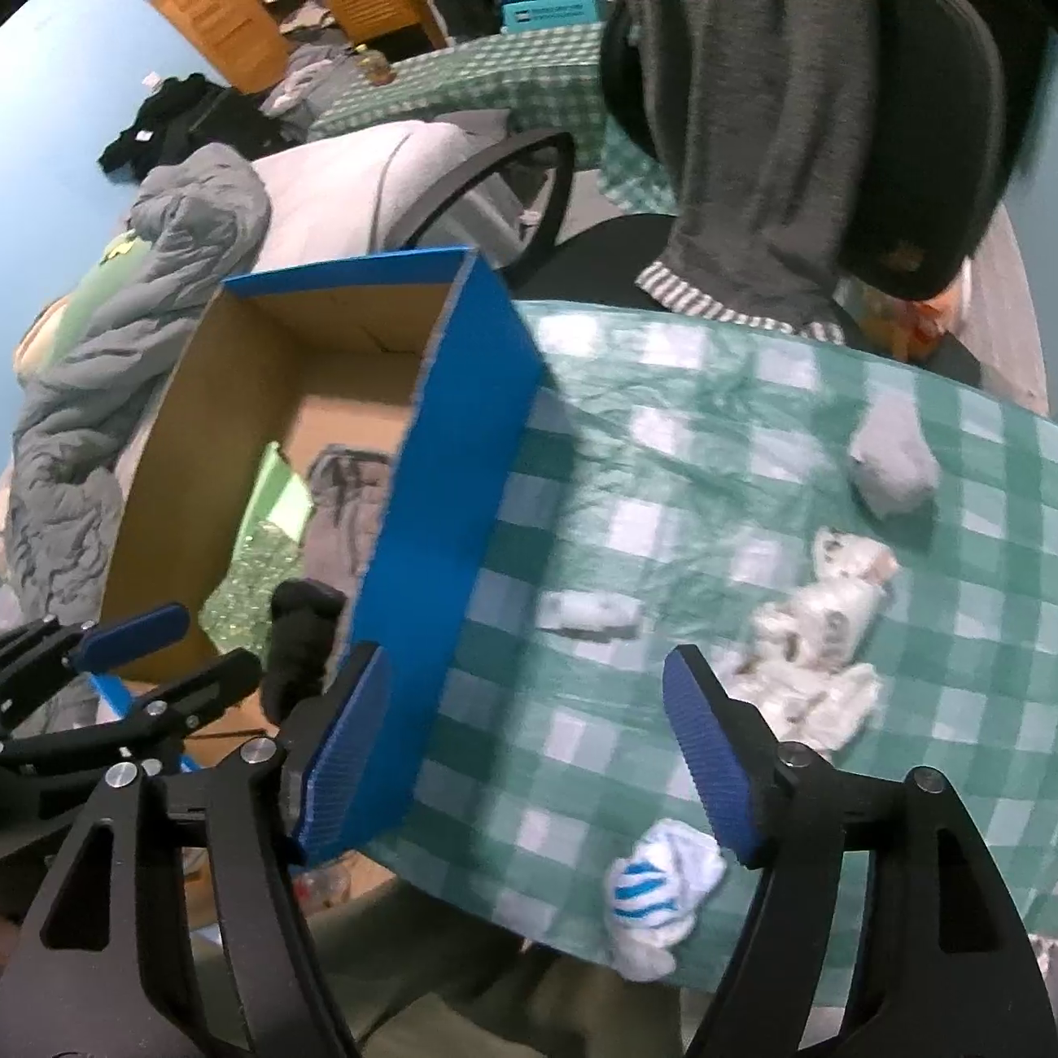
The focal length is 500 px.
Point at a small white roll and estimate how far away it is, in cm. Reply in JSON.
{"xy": [587, 611], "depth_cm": 25.7}
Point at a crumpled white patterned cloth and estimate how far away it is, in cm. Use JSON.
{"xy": [814, 651], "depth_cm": 19.4}
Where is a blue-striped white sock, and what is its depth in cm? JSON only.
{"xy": [656, 903], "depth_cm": 17.9}
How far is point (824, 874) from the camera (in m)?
0.049
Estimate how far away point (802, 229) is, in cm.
40.6
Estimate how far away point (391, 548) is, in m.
0.201
